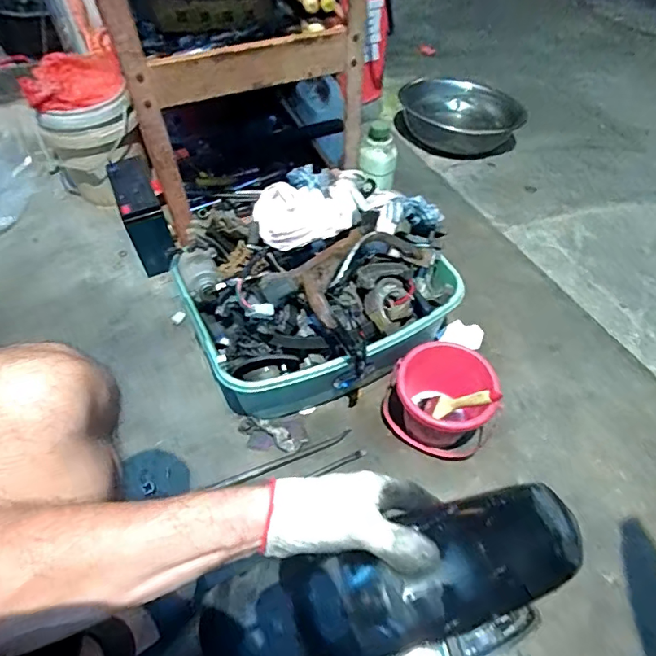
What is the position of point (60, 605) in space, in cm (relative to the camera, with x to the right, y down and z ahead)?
(-16.5, 17.2, 29.6)

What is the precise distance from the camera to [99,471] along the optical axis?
37.5cm

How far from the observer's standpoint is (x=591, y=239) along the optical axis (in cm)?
120.1

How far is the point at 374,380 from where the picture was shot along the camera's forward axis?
0.887 m

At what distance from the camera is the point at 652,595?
68.1 centimetres

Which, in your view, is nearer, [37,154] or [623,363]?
[623,363]

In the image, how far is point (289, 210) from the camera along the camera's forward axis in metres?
0.722

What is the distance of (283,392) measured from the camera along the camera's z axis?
2.415 feet

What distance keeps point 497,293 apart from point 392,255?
0.323 metres

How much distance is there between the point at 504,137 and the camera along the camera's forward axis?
4.604 ft

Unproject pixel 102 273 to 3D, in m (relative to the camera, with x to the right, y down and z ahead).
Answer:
(-0.516, -0.124, 1.095)

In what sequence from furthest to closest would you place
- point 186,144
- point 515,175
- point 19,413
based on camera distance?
point 515,175, point 186,144, point 19,413

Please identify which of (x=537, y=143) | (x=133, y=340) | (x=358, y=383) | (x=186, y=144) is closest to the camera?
(x=358, y=383)

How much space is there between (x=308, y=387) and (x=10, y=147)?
111.9 cm

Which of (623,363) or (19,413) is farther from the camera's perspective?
(623,363)

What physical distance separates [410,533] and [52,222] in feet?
3.884

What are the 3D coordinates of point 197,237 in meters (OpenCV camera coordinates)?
(-0.229, -0.159, 0.839)

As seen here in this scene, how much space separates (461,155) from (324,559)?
127.9cm

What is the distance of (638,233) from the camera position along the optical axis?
126.1 centimetres

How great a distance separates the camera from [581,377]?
89.5 cm

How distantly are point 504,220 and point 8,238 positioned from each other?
120.9 centimetres

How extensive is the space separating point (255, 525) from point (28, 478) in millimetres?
162

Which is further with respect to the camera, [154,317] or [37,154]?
[37,154]
